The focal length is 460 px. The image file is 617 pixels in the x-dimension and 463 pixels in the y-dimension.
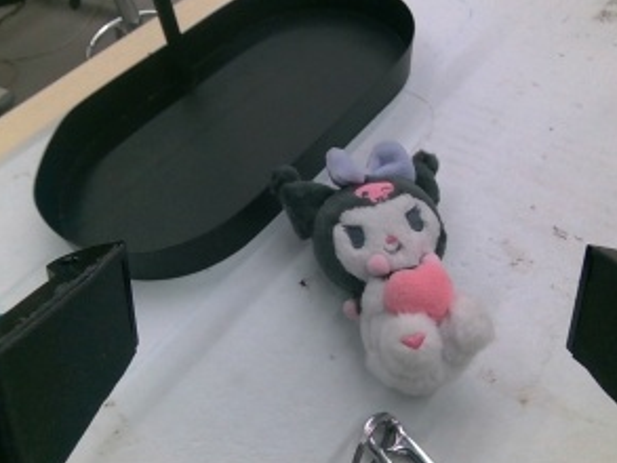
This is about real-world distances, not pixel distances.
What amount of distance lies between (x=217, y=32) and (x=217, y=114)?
0.265 ft

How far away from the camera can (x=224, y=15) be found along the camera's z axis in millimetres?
362

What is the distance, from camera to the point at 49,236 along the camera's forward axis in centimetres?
28.3

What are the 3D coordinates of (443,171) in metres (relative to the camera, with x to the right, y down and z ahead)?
(0.084, -0.038, 0.288)

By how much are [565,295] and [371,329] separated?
114 mm

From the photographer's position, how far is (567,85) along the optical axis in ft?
1.059

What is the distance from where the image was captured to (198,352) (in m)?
0.233

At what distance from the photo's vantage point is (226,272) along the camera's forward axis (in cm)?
25.8

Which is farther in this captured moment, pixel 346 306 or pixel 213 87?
pixel 213 87

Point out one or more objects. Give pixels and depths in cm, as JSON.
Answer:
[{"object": "plush toy", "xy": [386, 268], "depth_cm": 19.5}]

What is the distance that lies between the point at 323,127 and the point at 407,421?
19.6 cm

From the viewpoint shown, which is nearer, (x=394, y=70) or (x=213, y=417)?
(x=213, y=417)

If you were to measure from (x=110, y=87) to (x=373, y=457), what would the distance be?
0.929 ft

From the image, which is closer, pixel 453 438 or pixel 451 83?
pixel 453 438

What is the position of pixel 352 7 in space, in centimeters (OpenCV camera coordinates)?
(3.7, -18.8, 38.3)

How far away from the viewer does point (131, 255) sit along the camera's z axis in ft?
0.772

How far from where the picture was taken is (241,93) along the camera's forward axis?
1.126 ft

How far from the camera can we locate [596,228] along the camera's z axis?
0.255m
